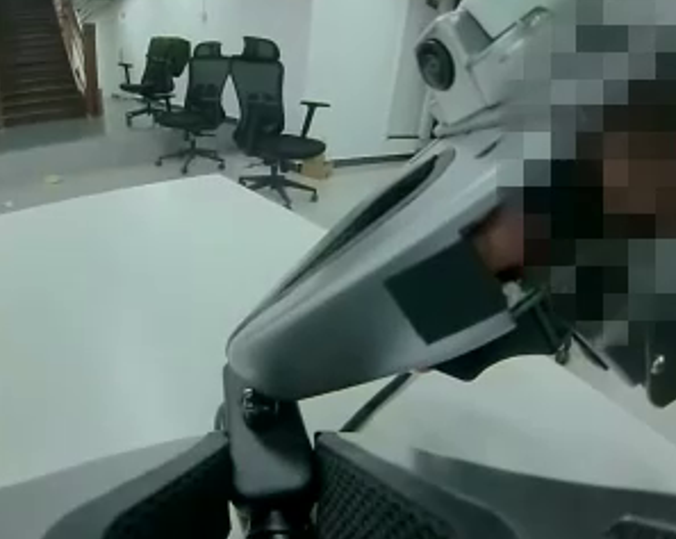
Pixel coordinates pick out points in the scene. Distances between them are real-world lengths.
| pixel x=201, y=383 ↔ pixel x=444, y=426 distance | 126 mm |
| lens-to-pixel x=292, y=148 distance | 2252 mm |
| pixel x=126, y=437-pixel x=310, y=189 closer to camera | Pixel x=126, y=437 |
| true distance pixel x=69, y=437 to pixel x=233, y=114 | 3877 mm |
